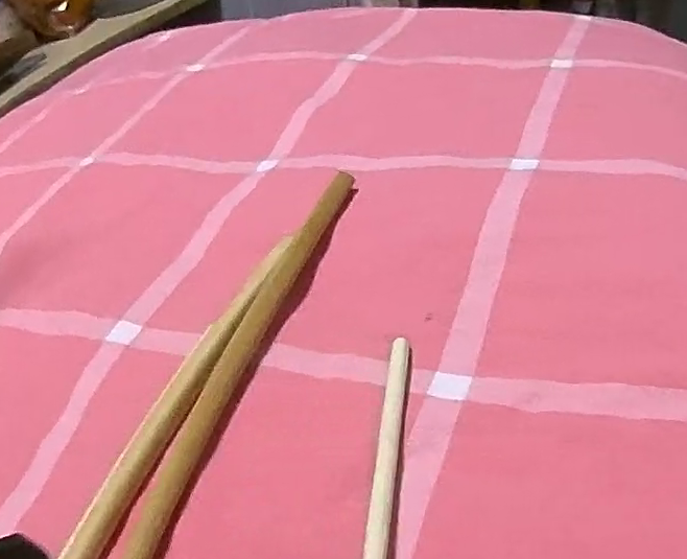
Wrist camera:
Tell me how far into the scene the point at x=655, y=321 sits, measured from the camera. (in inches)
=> 6.3
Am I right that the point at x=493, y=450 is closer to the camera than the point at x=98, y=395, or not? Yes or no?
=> Yes
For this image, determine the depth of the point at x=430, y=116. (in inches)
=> 10.6
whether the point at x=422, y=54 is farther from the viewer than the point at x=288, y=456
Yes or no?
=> Yes
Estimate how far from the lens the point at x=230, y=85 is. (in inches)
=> 13.5
